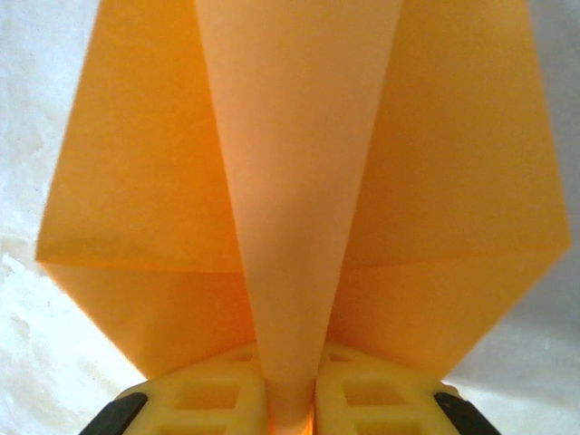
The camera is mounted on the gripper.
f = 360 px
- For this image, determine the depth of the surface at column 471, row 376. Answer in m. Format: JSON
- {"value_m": 0.088}
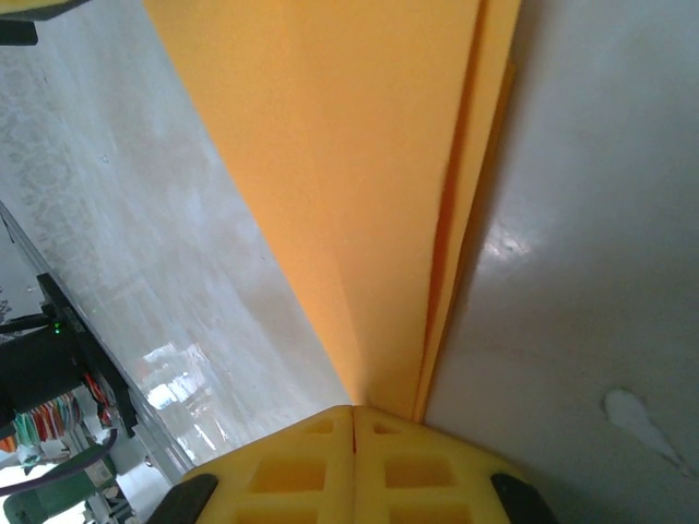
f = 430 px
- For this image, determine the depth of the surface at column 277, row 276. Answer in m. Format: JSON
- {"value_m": 0.100}
